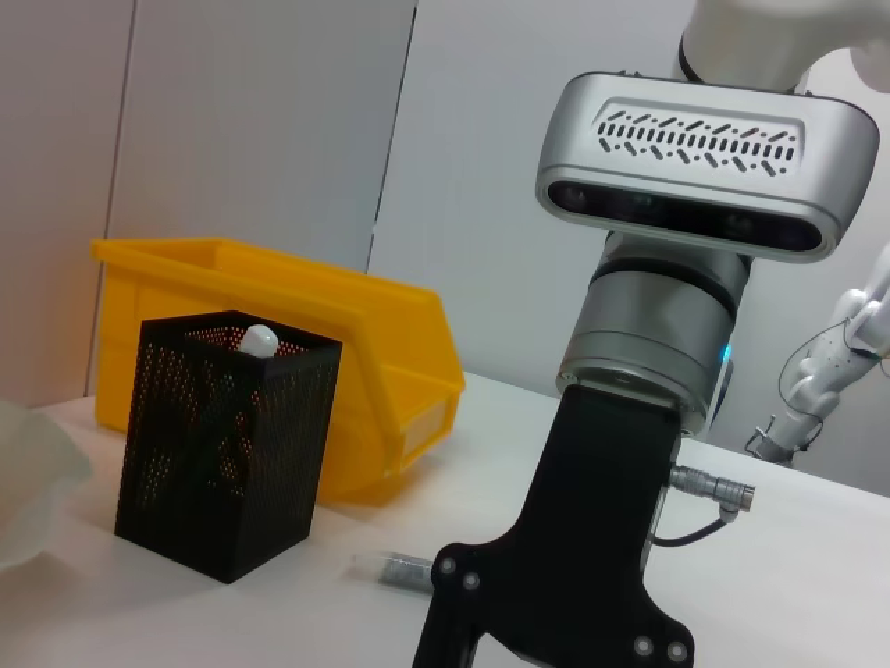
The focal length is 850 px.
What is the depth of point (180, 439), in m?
0.398
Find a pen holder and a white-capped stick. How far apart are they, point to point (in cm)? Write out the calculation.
Pen holder: at (223, 439), depth ≈ 38.8 cm
White-capped stick: at (257, 340), depth ≈ 37.6 cm
Offset in the image plane ≈ 4.9 cm
Depth offset = 38.8 − 37.6 = 1.2 cm
Total distance = √(offset in the image plane² + depth offset²) = √(4.9² + 1.2²) = 5.0 cm
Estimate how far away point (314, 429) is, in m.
0.432
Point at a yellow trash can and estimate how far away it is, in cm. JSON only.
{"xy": [348, 334], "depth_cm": 47.7}
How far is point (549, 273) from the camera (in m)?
0.903
